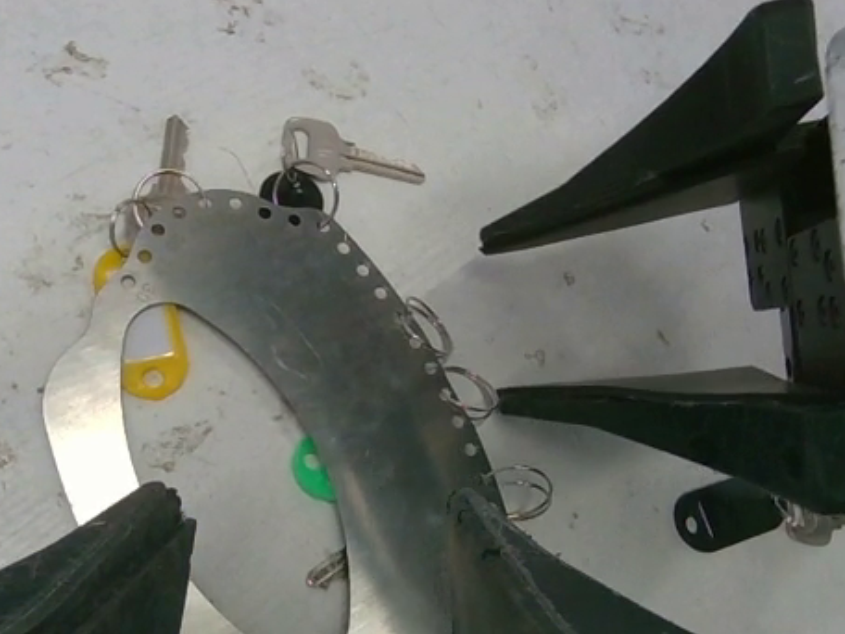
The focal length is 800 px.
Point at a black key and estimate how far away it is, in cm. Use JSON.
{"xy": [301, 195], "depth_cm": 27.0}
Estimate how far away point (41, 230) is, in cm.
24.1
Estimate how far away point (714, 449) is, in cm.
19.9
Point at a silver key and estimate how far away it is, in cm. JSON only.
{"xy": [328, 151], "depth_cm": 28.2}
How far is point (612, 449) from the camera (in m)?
0.280
